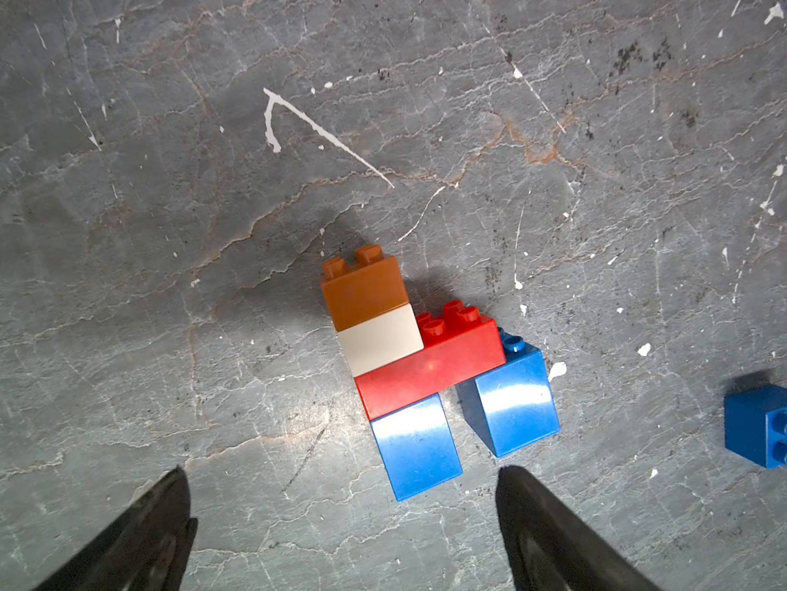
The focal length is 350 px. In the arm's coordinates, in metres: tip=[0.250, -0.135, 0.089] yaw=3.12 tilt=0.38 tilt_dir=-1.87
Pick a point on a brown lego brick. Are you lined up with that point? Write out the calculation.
Brown lego brick: at (364, 290)
Where the gripper would land: (331, 391)
Error right in the picture ≈ 0.011 m
Error up in the picture ≈ 0.049 m
Picture right, in the arm's axes = (cos(yaw), sin(yaw)) = (cos(3.12), sin(3.12)) = (-1.000, 0.022)
Picture up, in the arm's axes = (-sin(yaw), cos(yaw)) = (-0.022, -1.000)
Move = error right * picture right + error up * picture up = 0.011 * (-1.000, 0.022) + 0.049 * (-0.022, -1.000) = (-0.012, -0.049) m
New position = tip + move = (0.250, -0.135) + (-0.012, -0.049) = (0.238, -0.184) m
Distance to move = sqrt((-0.012)^2 + (-0.049)^2) = 0.050 m
Lined up (within 0.02 m)? 0.050 >= 0.02, so no
